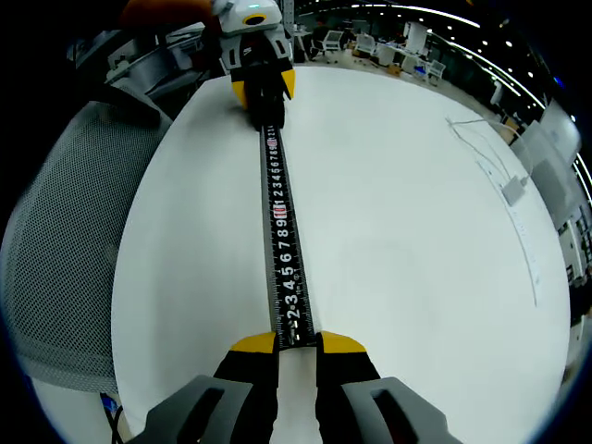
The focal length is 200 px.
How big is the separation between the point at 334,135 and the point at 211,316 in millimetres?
224

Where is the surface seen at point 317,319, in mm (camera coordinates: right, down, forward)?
(13, 59, 126)

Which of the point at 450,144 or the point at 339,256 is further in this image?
the point at 450,144

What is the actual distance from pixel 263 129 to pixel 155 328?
0.237m

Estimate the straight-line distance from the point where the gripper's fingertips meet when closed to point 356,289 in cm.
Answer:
4.4

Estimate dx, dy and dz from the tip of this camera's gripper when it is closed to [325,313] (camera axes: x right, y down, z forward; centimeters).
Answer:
(1.4, -0.7, 0.3)

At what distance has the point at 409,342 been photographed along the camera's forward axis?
4.57 inches

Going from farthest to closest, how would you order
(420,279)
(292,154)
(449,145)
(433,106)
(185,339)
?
(433,106), (449,145), (292,154), (420,279), (185,339)

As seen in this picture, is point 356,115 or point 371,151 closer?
point 371,151

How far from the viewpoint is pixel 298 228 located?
15.5cm

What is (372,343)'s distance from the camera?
0.118 meters

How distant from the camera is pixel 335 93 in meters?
0.266

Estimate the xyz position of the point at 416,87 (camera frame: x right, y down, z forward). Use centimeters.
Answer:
(31.4, -39.4, 34.0)

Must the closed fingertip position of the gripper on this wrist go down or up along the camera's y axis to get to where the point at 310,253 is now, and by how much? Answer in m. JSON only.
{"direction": "up", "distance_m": 0.047}

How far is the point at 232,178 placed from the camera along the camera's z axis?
0.179 metres

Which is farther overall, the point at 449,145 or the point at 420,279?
the point at 449,145

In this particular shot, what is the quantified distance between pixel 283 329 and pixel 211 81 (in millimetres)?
591

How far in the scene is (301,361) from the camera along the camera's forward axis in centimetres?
11.2

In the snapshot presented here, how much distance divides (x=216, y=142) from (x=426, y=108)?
401 millimetres

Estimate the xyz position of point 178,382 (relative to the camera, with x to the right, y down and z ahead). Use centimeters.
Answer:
(-9.5, 11.6, 9.8)

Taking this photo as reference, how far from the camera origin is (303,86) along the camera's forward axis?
0.278 metres

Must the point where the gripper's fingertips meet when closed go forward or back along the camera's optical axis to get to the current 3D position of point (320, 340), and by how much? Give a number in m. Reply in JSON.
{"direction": "back", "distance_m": 0.035}

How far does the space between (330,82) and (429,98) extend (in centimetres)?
26.6

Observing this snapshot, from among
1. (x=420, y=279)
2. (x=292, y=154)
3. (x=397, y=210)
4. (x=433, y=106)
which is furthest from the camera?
(x=433, y=106)

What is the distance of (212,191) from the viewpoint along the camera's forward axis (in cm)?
17.2

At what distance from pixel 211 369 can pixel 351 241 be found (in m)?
0.147

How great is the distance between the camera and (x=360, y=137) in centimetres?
21.1
